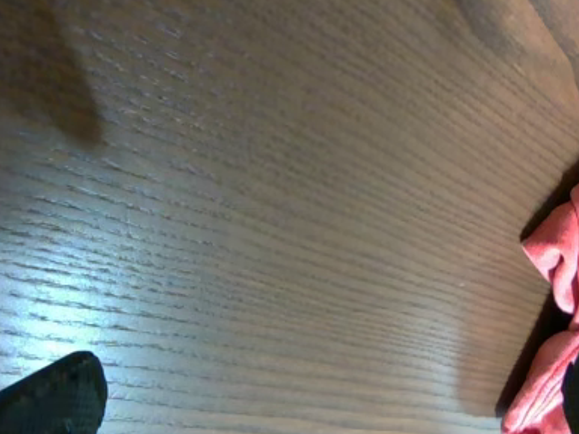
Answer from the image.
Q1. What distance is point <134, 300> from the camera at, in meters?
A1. Approximately 0.150 m.

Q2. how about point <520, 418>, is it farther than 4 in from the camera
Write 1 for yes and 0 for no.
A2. 1

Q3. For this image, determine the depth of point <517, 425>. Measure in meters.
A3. 0.254 m from the camera.

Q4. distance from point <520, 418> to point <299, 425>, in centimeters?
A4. I'd say 12.7 cm.

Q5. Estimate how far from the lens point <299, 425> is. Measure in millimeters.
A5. Depth: 210 mm.

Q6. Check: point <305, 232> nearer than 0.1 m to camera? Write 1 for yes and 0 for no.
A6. 0

